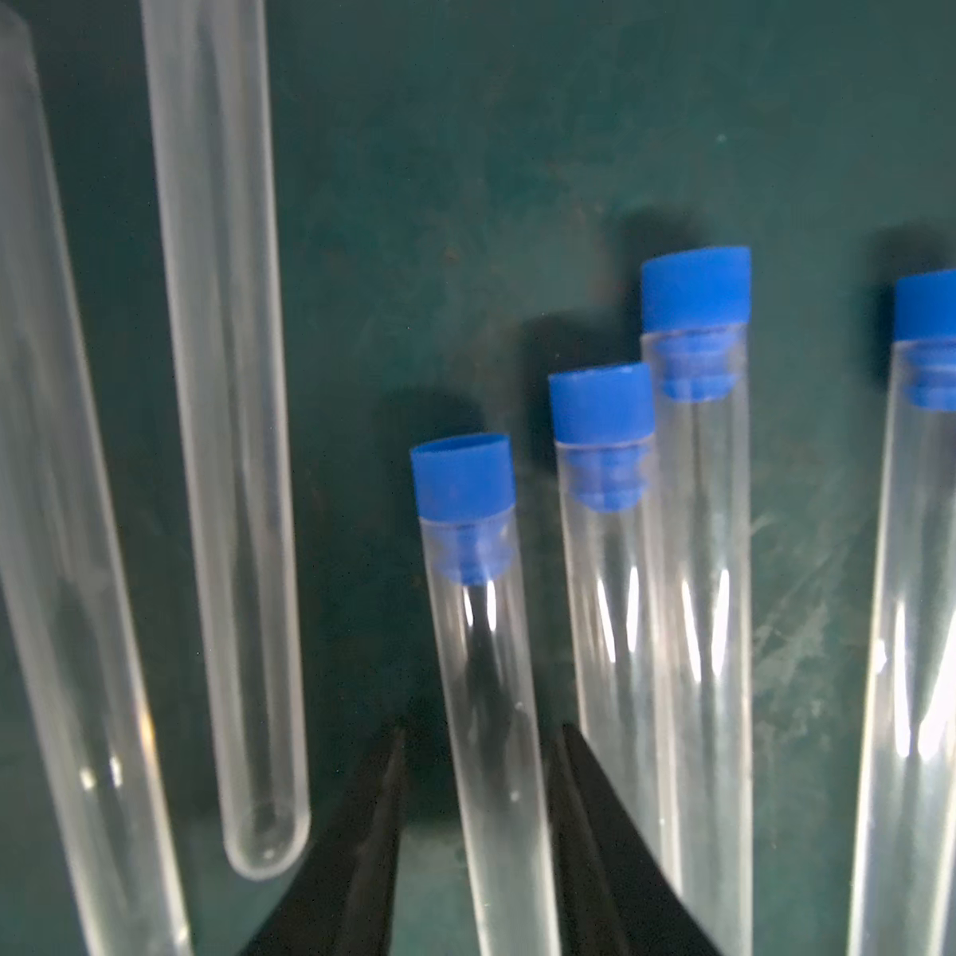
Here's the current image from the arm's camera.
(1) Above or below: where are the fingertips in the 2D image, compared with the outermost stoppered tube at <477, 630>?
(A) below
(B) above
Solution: A
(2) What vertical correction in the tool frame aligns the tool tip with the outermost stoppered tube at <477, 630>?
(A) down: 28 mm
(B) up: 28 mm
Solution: B
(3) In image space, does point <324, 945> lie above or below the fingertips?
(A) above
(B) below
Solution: B
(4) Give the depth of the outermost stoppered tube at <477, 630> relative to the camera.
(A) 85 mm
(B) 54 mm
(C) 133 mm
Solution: A
